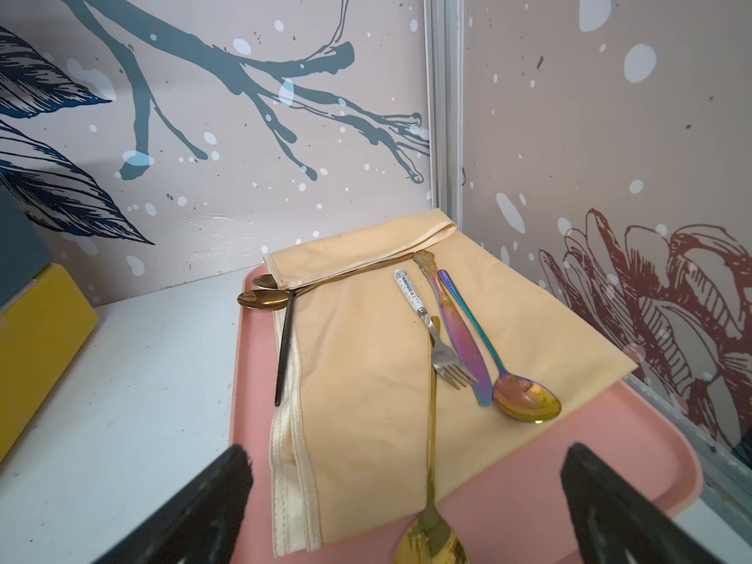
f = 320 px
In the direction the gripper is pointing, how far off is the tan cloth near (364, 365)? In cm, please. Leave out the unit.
14.6
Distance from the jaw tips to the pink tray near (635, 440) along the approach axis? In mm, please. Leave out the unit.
76
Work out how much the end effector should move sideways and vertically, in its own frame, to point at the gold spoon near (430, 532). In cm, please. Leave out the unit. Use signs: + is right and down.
(1.4, 10.0)
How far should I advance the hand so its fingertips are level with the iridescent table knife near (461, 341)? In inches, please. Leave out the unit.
6.5
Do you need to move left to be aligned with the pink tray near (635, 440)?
no
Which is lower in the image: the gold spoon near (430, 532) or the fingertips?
the gold spoon near (430, 532)
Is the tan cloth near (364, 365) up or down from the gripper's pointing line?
down
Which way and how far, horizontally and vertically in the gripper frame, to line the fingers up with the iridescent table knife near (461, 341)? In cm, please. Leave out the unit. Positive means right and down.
(5.0, 8.4)
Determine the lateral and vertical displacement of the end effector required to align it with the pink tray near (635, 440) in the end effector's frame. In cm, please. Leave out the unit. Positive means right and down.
(14.7, 8.8)
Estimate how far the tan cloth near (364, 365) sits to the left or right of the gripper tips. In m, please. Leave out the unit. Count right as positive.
-0.033
